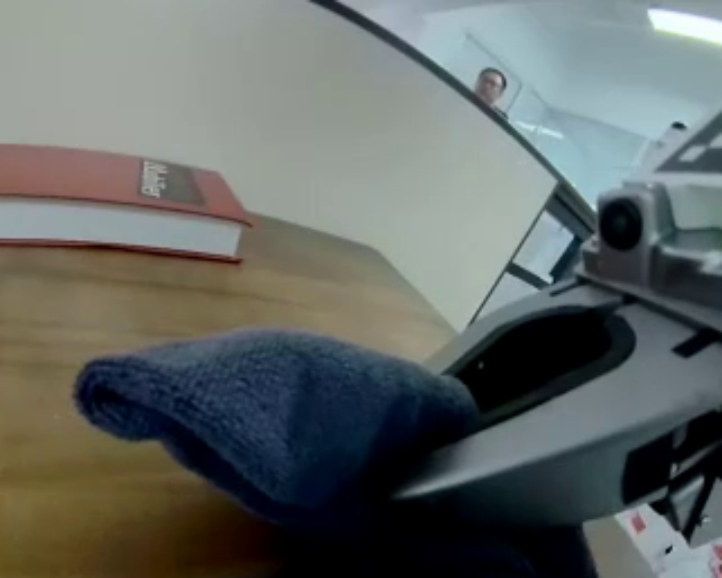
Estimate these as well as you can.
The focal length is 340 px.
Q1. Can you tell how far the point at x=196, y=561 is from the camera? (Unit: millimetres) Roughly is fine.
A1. approximately 75 mm

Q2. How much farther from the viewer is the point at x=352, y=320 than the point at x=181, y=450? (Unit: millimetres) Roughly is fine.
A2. approximately 218 mm

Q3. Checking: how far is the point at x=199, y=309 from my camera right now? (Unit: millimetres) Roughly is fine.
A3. approximately 201 mm

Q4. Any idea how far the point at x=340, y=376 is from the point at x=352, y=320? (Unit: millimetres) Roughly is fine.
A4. approximately 204 mm

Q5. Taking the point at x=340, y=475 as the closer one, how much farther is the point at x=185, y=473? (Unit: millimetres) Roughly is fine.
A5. approximately 32 mm

